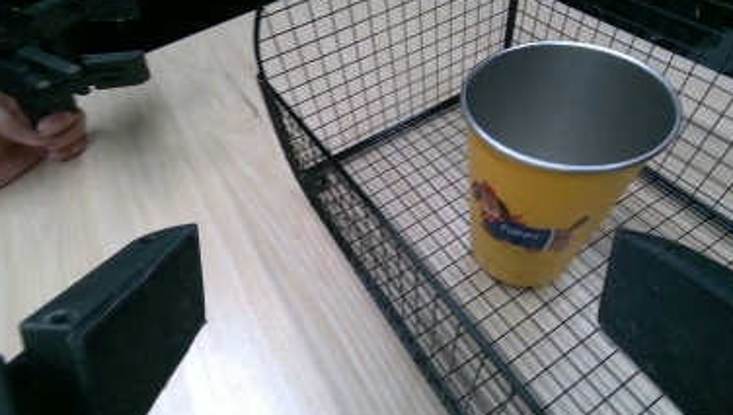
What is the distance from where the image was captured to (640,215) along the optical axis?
27.7cm

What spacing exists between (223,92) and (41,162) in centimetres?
17.8

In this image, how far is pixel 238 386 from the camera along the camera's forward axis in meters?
0.24

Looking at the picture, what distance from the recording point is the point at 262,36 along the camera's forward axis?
0.48 m

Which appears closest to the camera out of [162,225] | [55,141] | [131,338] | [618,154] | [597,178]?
[131,338]

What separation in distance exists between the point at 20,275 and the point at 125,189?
0.314ft

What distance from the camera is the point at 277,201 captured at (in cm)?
32.3

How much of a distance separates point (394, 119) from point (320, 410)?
23.5cm

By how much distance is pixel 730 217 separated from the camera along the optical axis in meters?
0.27

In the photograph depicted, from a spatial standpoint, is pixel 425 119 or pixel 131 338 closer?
pixel 131 338

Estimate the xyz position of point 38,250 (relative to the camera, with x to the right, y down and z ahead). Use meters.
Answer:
(-0.253, 0.033, 0.319)

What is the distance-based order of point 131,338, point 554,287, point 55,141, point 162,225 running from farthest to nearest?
point 55,141, point 162,225, point 554,287, point 131,338

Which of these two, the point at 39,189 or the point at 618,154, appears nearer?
the point at 618,154

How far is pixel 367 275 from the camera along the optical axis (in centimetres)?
26.7

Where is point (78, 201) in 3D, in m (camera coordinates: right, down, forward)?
(-0.241, -0.005, 0.348)

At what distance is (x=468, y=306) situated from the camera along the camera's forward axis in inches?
9.88

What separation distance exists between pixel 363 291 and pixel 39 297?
0.23 m

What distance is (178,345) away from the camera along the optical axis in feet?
0.26

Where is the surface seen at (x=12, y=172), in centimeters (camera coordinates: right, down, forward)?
(-31.5, -3.1, 36.8)

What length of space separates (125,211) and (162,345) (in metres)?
0.30

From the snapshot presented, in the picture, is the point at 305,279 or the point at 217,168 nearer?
the point at 305,279

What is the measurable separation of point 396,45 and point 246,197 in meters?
0.23

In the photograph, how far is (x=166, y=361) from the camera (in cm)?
7.6
